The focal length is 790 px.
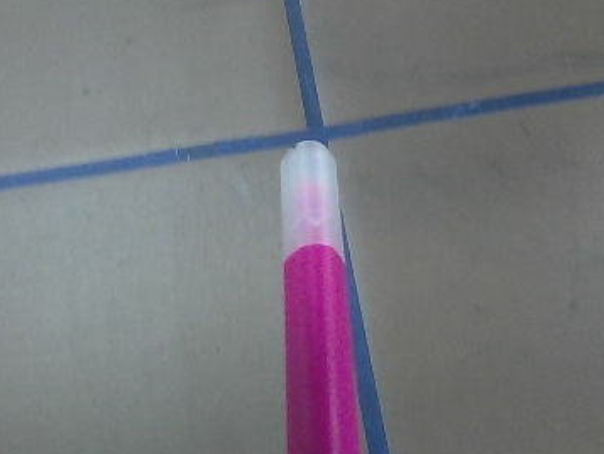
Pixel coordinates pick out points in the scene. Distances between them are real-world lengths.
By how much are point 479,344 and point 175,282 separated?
16.7 centimetres

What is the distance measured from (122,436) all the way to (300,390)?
25.9 cm

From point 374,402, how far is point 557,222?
14.4 cm

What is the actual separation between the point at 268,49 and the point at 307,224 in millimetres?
331

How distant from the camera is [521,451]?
38.5 cm

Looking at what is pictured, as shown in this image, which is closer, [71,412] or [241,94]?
[71,412]

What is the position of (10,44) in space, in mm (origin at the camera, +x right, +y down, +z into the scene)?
(-193, -121, 517)

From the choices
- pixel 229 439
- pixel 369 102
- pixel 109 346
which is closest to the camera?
pixel 229 439

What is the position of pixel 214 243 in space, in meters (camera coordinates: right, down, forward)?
(-0.050, 0.009, 0.444)

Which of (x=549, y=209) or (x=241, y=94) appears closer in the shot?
(x=549, y=209)

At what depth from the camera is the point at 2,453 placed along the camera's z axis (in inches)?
15.52

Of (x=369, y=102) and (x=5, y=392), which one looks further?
(x=369, y=102)

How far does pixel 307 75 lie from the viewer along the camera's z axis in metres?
0.49

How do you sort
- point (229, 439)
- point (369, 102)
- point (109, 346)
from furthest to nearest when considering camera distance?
point (369, 102) > point (109, 346) > point (229, 439)

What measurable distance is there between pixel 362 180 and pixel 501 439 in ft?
0.53

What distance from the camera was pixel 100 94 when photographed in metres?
0.49

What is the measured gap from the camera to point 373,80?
1.608 ft

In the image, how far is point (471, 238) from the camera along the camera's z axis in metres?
0.44

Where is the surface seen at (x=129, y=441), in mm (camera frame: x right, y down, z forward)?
(-88, 109, 394)

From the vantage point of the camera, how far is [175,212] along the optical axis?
0.45m

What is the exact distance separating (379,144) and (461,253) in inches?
3.25

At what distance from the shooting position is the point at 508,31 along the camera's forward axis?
0.50m

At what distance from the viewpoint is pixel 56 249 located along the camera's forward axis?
44.6cm
